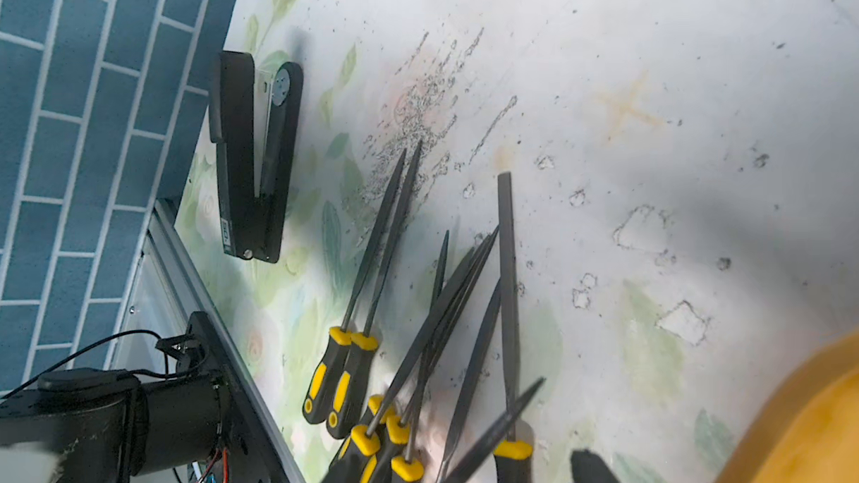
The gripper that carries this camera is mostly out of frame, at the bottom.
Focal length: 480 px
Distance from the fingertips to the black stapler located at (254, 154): 32.2 cm.
